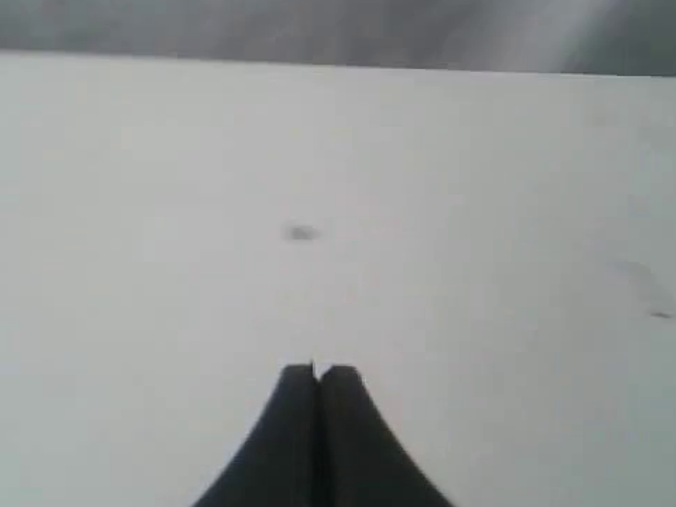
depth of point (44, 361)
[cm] About 42.5 centimetres.
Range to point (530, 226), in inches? About 20.9 inches.
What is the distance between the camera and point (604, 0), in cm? About 68.2 centimetres.
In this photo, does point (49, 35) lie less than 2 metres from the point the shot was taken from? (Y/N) Y.
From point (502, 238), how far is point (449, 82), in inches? About 7.7 inches.
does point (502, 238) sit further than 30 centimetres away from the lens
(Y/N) Y.
